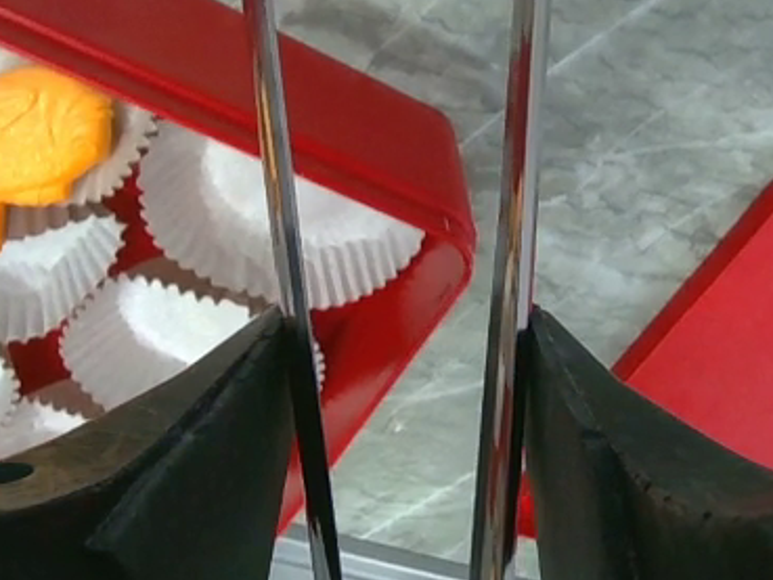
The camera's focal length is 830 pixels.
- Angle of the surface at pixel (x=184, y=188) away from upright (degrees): 25°
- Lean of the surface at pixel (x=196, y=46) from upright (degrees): 1°
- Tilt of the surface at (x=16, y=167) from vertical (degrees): 69°
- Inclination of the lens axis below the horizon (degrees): 51°
